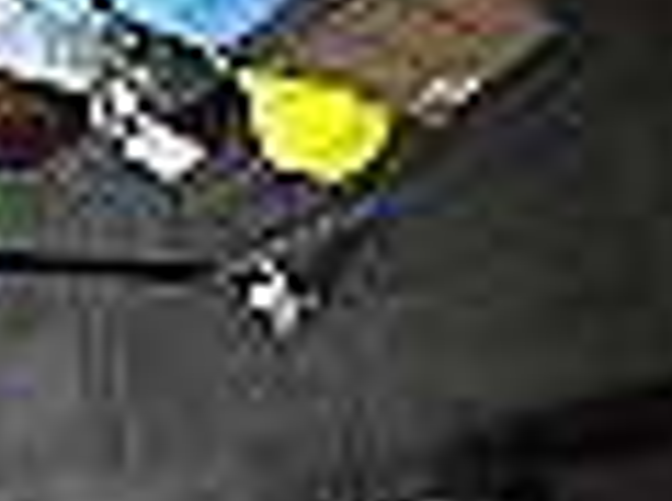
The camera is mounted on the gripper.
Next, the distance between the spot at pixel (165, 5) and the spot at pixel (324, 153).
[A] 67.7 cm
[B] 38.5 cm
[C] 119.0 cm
[B]
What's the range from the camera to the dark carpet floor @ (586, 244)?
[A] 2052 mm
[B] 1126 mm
[B]
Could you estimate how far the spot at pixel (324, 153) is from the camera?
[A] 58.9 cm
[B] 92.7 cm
[B]
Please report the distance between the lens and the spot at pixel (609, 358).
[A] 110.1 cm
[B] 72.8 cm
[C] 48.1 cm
[A]
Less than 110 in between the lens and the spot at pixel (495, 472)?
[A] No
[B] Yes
[B]
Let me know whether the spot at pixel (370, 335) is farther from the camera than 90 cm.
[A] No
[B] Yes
[B]
